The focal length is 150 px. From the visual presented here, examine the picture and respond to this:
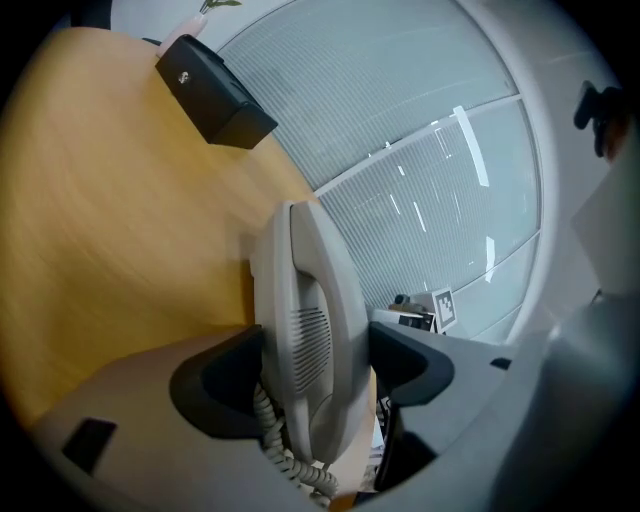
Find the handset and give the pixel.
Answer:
(343, 300)

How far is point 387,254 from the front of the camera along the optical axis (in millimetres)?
850

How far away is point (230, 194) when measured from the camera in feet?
0.51

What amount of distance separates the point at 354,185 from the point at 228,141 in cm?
62.7

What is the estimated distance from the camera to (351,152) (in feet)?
2.05

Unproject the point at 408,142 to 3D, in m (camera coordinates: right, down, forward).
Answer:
(0.422, -0.531, 0.557)

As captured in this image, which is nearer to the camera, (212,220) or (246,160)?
(212,220)

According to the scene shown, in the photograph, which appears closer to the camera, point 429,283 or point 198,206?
point 198,206

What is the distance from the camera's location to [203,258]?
9.7cm

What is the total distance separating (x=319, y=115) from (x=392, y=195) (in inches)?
20.77

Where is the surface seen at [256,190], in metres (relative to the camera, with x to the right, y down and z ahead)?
(-0.099, -0.101, 0.217)

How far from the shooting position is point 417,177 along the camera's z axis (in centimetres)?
64.0

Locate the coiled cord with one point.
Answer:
[290,455]

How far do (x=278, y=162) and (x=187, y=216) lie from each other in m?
0.41

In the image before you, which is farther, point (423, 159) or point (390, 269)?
point (390, 269)

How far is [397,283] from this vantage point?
93.8cm

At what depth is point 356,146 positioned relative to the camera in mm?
609

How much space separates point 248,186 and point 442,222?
97.7cm

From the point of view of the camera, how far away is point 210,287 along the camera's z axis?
0.09 meters
